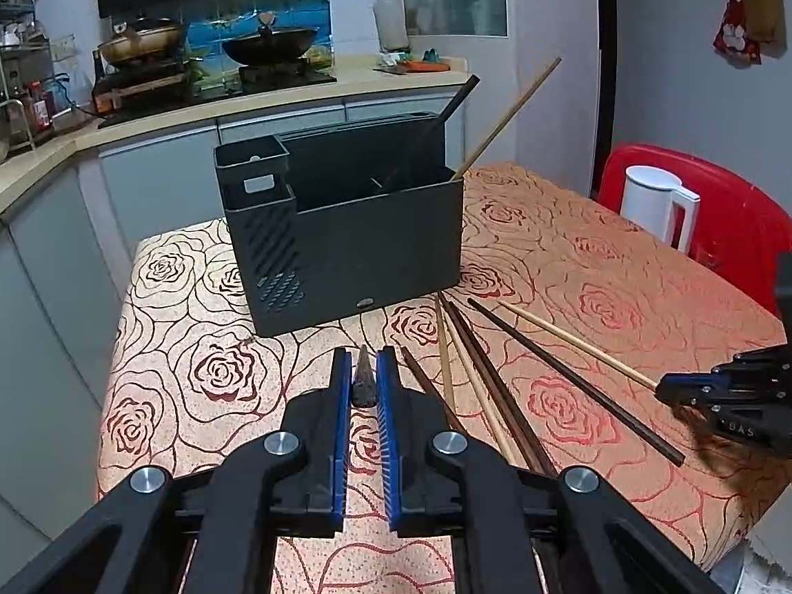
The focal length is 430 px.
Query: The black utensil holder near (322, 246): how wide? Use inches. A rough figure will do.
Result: It measures about 8 inches.
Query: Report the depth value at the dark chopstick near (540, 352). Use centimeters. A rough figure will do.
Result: 32 centimeters.
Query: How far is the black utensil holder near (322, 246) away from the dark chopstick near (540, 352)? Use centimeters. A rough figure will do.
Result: 20 centimeters
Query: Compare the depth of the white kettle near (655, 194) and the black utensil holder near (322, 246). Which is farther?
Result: The more distant is the white kettle.
